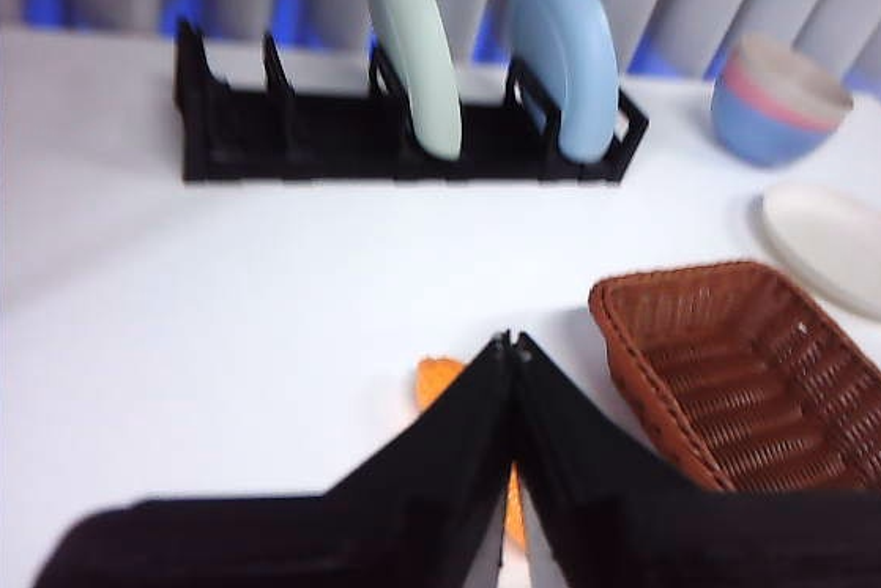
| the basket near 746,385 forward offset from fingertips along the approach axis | 32 centimeters |
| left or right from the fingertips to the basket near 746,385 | right |
